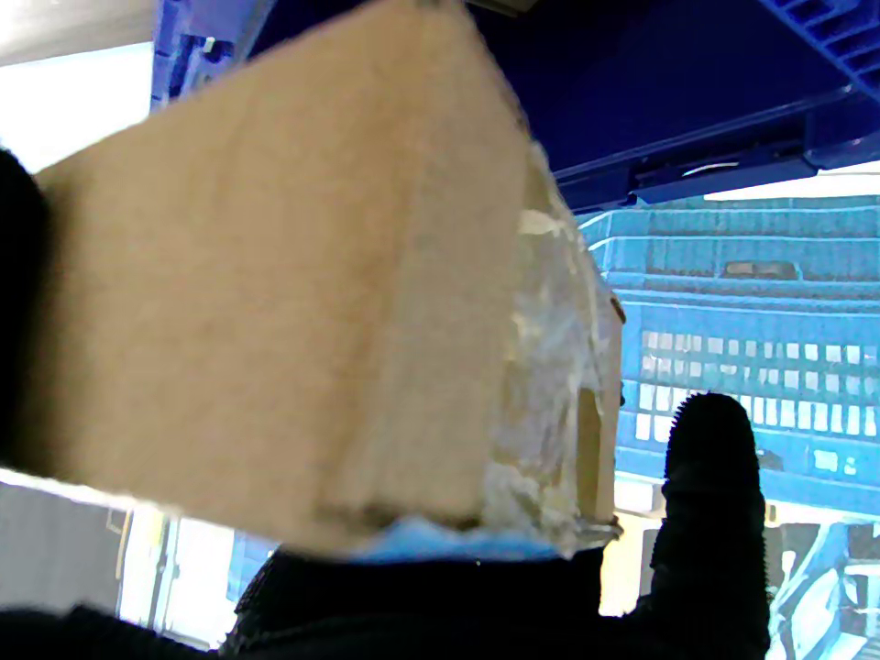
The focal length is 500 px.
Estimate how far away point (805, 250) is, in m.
0.28
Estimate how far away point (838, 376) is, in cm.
26.0
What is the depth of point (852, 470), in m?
0.25
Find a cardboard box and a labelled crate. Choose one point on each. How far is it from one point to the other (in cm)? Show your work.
Cardboard box: pixel (273, 342), depth ≈ 4.8 cm
Labelled crate: pixel (778, 290), depth ≈ 28.2 cm
Offset in the image plane ≈ 21.5 cm
Depth offset = 28.2 - 4.8 = 23.4 cm
Straight-line distance = √(offset in the image plane² + depth offset²) = √(21.5² + 23.4²) = 31.8 cm
